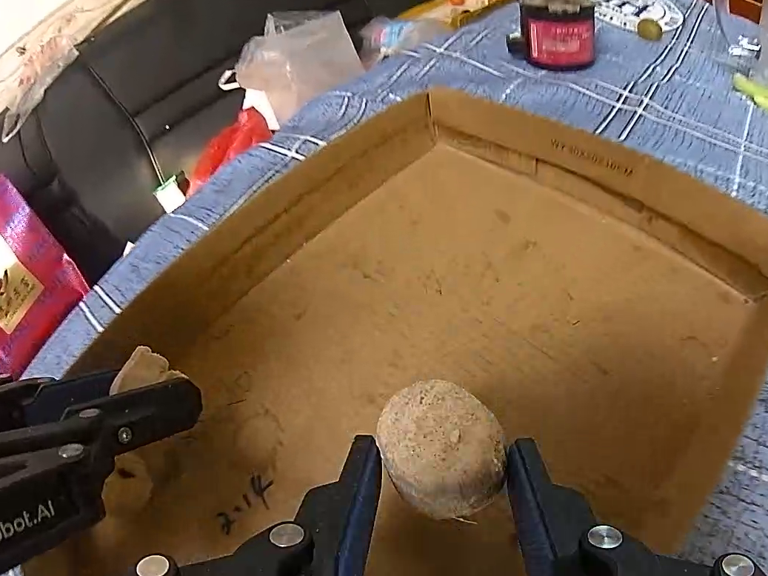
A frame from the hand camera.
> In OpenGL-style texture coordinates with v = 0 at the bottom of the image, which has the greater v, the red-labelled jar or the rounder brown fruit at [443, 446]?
The red-labelled jar.
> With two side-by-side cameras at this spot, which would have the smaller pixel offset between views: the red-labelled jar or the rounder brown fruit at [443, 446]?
The red-labelled jar.
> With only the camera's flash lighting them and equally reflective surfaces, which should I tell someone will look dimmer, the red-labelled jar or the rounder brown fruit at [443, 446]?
The red-labelled jar.
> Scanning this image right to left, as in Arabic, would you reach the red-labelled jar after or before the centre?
Before.
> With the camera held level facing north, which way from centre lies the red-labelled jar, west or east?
East.
